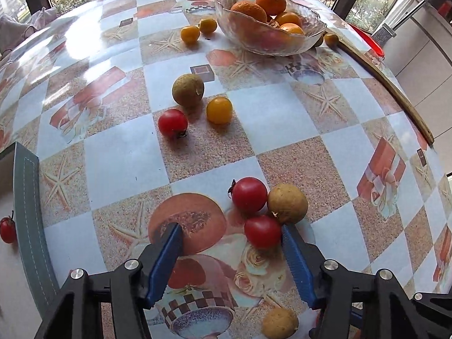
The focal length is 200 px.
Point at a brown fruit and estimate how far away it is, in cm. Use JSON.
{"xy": [287, 203], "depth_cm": 11.7}
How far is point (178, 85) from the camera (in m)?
0.134
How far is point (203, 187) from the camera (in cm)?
13.6
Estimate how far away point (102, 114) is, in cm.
14.3
